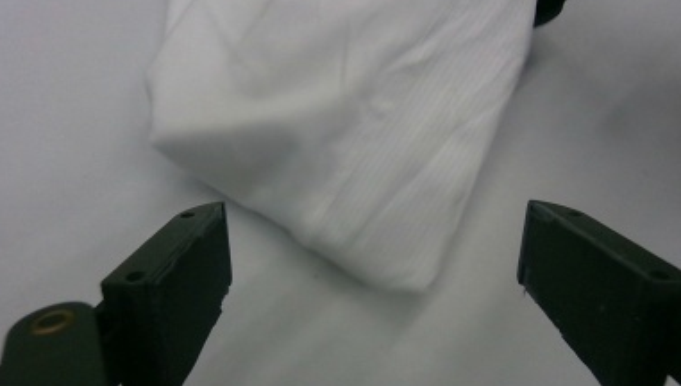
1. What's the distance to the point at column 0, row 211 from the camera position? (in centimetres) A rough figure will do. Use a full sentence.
Measured from the camera, the point at column 0, row 211 is 15 cm away.
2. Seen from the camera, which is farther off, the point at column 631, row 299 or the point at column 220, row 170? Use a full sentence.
As for the point at column 631, row 299 and the point at column 220, row 170, the farther away is the point at column 220, row 170.
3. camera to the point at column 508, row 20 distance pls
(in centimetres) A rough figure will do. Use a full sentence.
The depth of the point at column 508, row 20 is 14 cm.
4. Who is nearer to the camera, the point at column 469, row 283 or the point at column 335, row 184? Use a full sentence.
Weighing the point at column 469, row 283 against the point at column 335, row 184 for camera distance, the nearer is the point at column 335, row 184.
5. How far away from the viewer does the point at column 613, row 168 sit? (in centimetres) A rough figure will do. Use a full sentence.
Looking through the camera, the point at column 613, row 168 is about 21 cm away.
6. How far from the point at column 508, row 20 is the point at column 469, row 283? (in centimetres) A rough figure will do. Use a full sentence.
The segment joining the point at column 469, row 283 and the point at column 508, row 20 has a length of 11 cm.
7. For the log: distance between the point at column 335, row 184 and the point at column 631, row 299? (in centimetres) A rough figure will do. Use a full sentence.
The actual distance between the point at column 335, row 184 and the point at column 631, row 299 is close to 9 cm.
